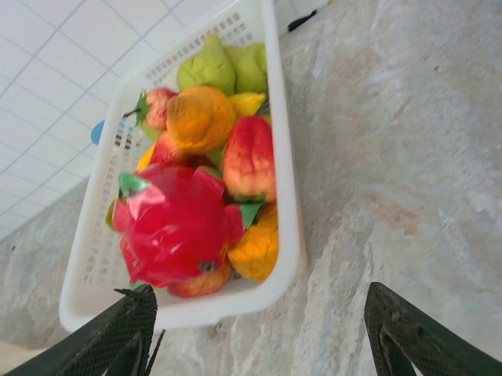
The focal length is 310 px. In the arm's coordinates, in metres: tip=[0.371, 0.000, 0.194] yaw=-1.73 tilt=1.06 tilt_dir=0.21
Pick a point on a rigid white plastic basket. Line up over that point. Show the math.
Rigid white plastic basket: at (96, 270)
Where the gripper would land: (393, 331)
Offset right in the image ≈ -0.274 m
Offset up in the image ≈ 0.064 m
Image right, in the arm's axes = (cos(yaw), sin(yaw)) = (cos(-1.73), sin(-1.73)) = (-0.159, -0.987)
Image up, in the arm's axes = (-sin(yaw), cos(yaw)) = (0.987, -0.159)
Move = offset right × image right + offset up × image up = -0.274 × (-0.159, -0.987) + 0.064 × (0.987, -0.159) = (0.107, 0.260) m
Target = tip + move = (0.371, 0.000) + (0.107, 0.260) = (0.478, 0.260) m
Distance to move = √(0.107² + 0.260²) = 0.281 m
Lined up before the move (within 0.02 m)? 0.281 ≥ 0.02, so no
